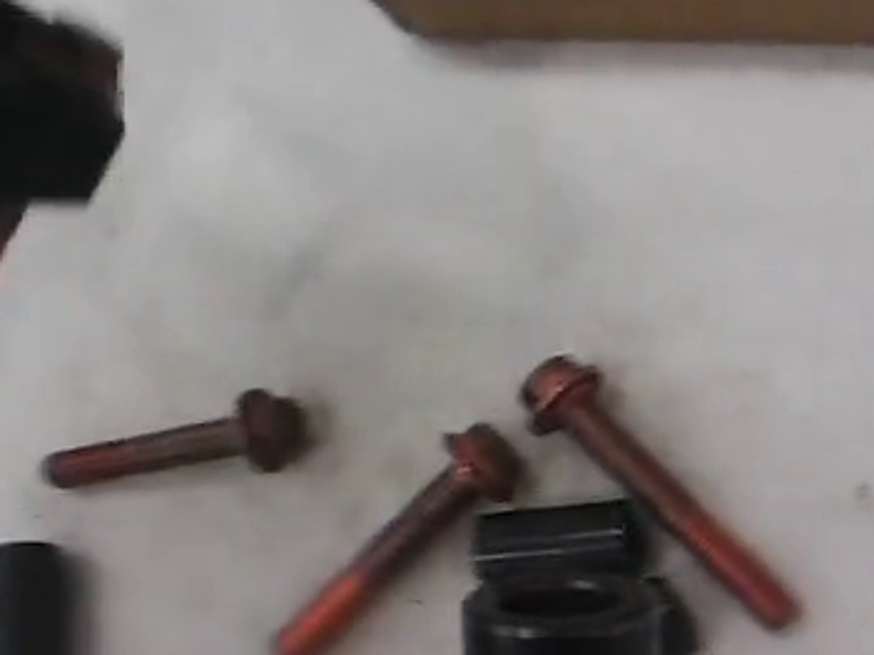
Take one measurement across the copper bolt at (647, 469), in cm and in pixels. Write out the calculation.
Actual size: about 6.4 cm
Edges: (533, 372), (783, 585)
Size in pixels = sqrt((783 - 533)^2 + (585 - 372)^2) = 328 px
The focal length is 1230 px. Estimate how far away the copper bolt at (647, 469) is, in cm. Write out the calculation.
Distance = focal length * actual size / size in pixels = 1230 * 6.4 / 328 = 24.0 cm
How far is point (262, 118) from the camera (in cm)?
27.6
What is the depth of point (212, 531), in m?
0.266
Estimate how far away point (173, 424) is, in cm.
27.1
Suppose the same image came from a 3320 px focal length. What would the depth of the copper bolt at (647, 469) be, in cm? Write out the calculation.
Distance = focal length * actual size / size in pixels = 3320 * 6.4 / 328 = 64.8 cm
